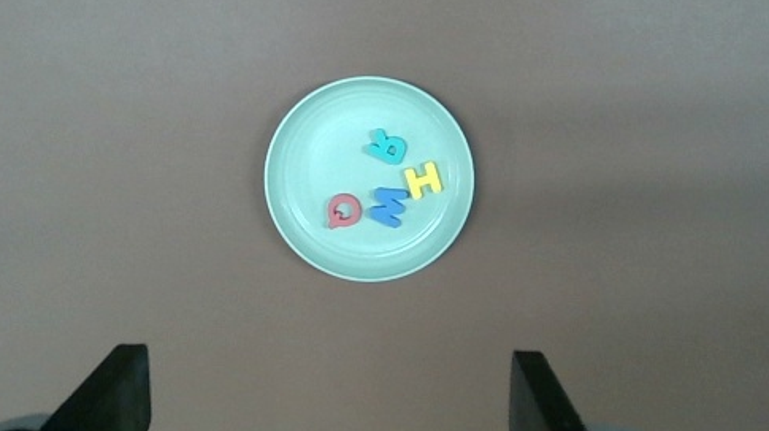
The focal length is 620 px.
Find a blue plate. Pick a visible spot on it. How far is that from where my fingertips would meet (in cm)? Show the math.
Where the fingertips would meet: pixel (331, 381), depth ≈ 16.4 cm
Blue plate: pixel (349, 149), depth ≈ 60.3 cm
Forward = object depth − fingertip depth = 60.3 − 16.4 = 43.9 cm
Right of the fingertips ≈ -0.9 cm
Down from the fingertips ≈ -6.2 cm
Total distance = √(forward² + right² + down²) = √(43.9² + (-0.9)² + (-6.2)²) = 44.3 cm
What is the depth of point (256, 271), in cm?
62.6
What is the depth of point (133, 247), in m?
0.62
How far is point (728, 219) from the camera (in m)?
0.61
